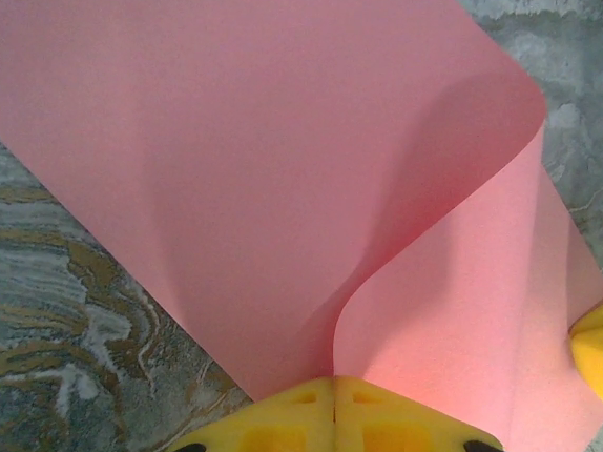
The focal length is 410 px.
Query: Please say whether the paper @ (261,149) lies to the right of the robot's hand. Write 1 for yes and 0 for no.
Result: 0
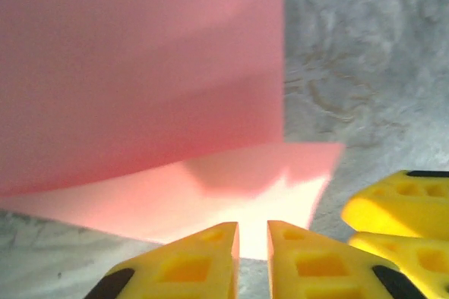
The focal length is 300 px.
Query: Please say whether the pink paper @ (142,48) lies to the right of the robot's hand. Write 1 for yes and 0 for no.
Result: 0
